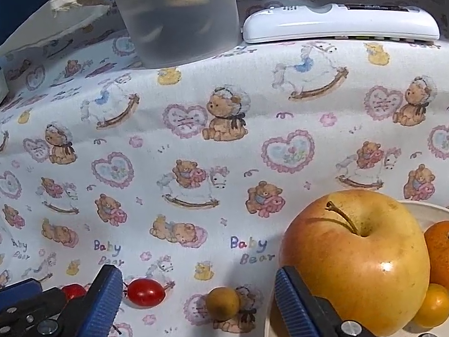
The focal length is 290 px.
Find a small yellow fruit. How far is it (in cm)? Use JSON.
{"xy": [222, 300], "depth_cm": 18.0}
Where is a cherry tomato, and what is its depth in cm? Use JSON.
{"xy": [144, 292], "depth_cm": 20.1}
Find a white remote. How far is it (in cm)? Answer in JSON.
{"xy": [333, 19], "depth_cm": 14.3}
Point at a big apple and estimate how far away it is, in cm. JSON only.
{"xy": [356, 245], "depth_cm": 11.7}
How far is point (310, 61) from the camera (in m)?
0.149
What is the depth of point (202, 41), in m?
0.165
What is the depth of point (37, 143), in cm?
21.3
